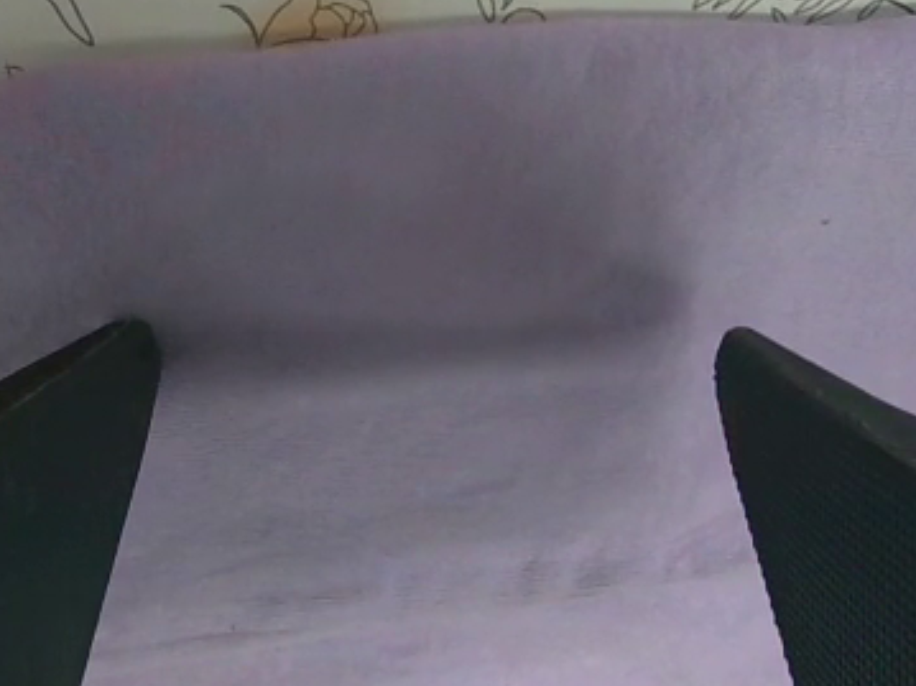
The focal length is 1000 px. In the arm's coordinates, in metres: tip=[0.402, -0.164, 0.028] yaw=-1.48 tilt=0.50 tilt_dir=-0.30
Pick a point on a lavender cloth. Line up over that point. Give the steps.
Lavender cloth: pixel (437, 585)
Going straight down, the gripper lands at: (419, 324)
Gap right in the image ≈ 0.003 m
Gap up in the image ≈ -0.056 m
Image right, in the arm's axes = (cos(yaw), sin(yaw)) = (cos(-1.48), sin(-1.48)) = (0.091, -0.996)
Image up, in the arm's axes = (-sin(yaw), cos(yaw)) = (0.996, 0.091)
Move = gap right * image right + gap up * image up = 0.003 * (0.091, -0.996) + (-0.056) * (0.996, 0.091) = (-0.056, -0.008) m
Goal = tip + move = (0.402, -0.164) + (-0.056, -0.008) = (0.346, -0.172) m
Length of the move = sqrt((-0.056)^2 + (-0.008)^2) = 0.057 m
Lined up before moving (within 0.02 m)? 0.057 >= 0.02, so no
